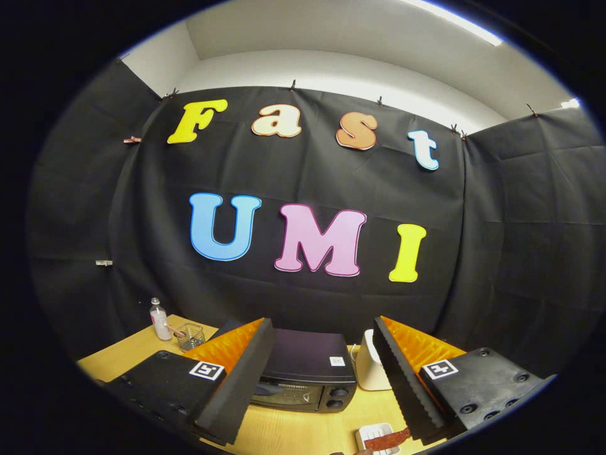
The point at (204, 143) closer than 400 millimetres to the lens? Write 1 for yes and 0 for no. 0
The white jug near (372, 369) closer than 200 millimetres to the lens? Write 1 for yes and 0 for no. 0
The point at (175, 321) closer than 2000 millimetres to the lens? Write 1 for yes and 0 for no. 1
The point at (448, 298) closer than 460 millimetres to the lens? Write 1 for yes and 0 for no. 0
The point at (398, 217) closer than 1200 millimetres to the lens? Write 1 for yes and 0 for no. 1
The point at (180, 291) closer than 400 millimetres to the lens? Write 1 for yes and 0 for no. 0
